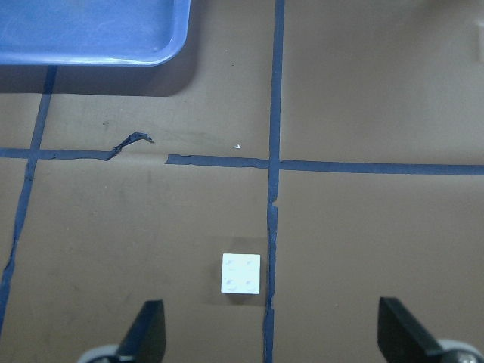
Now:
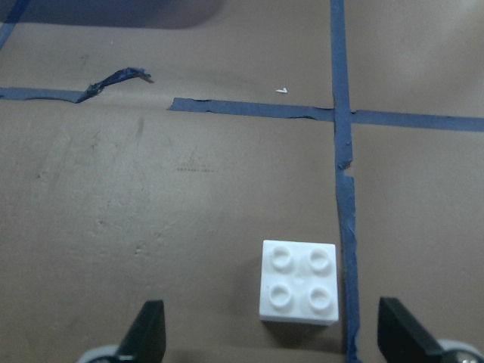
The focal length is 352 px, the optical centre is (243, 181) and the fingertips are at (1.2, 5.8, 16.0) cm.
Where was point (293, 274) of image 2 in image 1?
[237, 272]
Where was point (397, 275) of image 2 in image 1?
[297, 265]
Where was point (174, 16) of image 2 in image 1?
[161, 86]
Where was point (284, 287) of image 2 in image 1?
[233, 278]
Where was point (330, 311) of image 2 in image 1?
[255, 289]
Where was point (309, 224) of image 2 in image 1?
[250, 237]
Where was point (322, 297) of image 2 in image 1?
[251, 283]
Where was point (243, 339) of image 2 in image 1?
[214, 301]
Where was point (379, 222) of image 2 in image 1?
[290, 235]
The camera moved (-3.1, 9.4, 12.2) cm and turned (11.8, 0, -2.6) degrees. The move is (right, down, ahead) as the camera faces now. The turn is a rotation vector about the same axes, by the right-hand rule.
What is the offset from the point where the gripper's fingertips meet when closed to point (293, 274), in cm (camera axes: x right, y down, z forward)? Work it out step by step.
Match in image 1: (237, 272)
Lens distortion: small
Corrected for the turn = (237, 272) rotated by (-11.8, 0, 2.6) degrees = (230, 354)
Parallax in y = 354 - 274 = 80 px
Pixels from centre = 354 - 181 = 173 px
Depth = (focal length · move down - pixels from centre · move ahead) / parallax = (352 · 9.4 - 173 · 12.2) / 80 = (3308.8 - 2110.6) / 80 = 1198.2 / 80 = 15.0 cm
Right of the camera = (x - centre x) · depth / focal length = (293 - 243) · 15.0 / 352 = 2.1 cm
Down from the camera = (y - centre y) · depth / focal length = (274 - 181) · 15.0 / 352 = 4.0 cm
Offset = (right, down, depth) - fingertips = (2.1, 4.0, 15.0) - (1.2, 5.8, 16.0) = (0.9, -1.8, -1.0) cm
Between the fingers? no
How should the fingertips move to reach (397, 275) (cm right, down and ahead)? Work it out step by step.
Match in image 1: (297, 265)
Lens distortion: small
Corrected for the turn = (297, 265) rotated by (-11.8, 0, 2.6) degrees = (295, 349)
Parallax in x = 295 - 397 = -102 px
Pixels from centre = 295 - 243 = 52 px
Depth = (focal length · move right - pixels from centre · move ahead) / parallax = (352 · (-3.1) - 52 · 12.2) / (-102) = (-1091.2 - 634.4) / (-102) = -1725.6 / (-102) = 16.9 cm
Right of the camera = (x - centre x) · depth / focal length = (397 - 243) · 16.9 / 352 = 7.4 cm
Down from the camera = (y - centre y) · depth / focal length = (275 - 181) · 16.9 / 352 = 4.5 cm
Offset = (right, down, depth) - fingertips = (7.4, 4.5, 16.9) - (1.2, 5.8, 16.0) = (6.2, -1.3, 0.9) cm
Between the fingers? no
